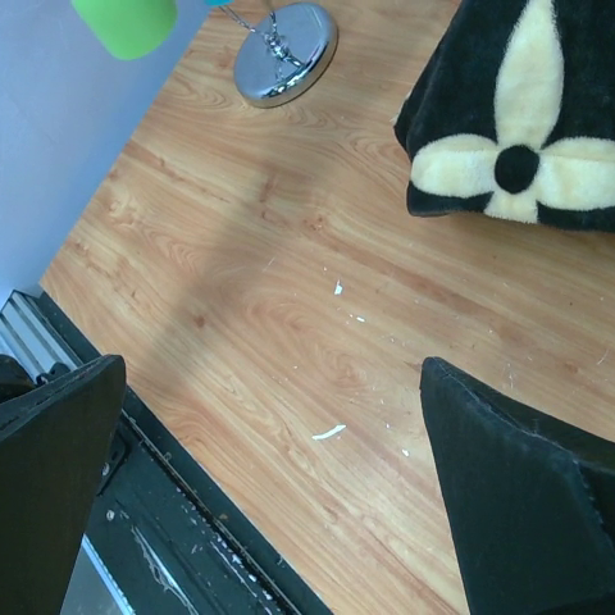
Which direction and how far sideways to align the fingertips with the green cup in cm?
Something like 14.2 centimeters to the left.
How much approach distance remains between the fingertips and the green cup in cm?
About 40.4 centimeters along the axis.
